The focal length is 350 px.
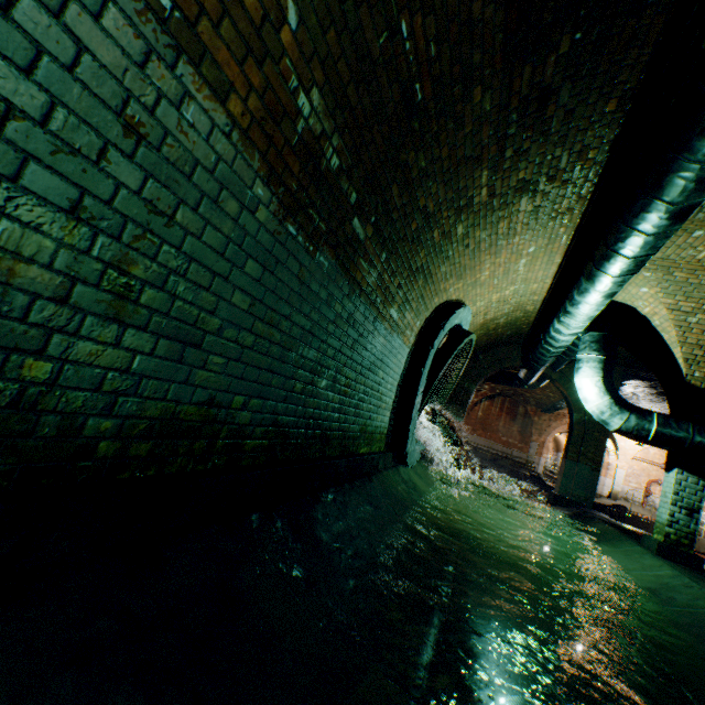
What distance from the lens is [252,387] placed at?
2223mm

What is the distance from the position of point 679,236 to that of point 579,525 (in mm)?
6545

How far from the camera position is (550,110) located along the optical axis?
3.43m

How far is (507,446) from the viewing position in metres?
24.8

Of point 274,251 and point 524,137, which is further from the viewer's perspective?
point 524,137

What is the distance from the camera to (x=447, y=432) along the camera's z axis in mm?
12047

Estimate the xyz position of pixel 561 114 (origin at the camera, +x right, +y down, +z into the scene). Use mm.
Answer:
(2062, -2356, 3482)

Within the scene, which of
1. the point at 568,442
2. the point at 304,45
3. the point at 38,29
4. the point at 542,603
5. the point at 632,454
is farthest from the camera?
the point at 632,454

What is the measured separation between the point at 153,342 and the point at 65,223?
54 centimetres

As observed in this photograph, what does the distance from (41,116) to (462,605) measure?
3907 mm

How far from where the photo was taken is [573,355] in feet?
30.2

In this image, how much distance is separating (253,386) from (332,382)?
114cm

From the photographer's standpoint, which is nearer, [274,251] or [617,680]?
[274,251]

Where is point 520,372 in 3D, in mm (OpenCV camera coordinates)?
(6054, 734, 12703)

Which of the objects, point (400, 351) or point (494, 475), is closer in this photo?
point (400, 351)

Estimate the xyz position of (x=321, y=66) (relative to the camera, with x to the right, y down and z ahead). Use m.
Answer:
(-0.17, -1.56, 1.92)

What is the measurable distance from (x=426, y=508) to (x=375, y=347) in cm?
276

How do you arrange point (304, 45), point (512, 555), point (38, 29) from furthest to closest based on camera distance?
point (512, 555)
point (304, 45)
point (38, 29)

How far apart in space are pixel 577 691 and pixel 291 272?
335cm

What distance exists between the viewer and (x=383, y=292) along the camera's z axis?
3.83m

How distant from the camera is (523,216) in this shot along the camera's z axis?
503 centimetres

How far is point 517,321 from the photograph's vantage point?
376 inches

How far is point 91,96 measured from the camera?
43.3 inches
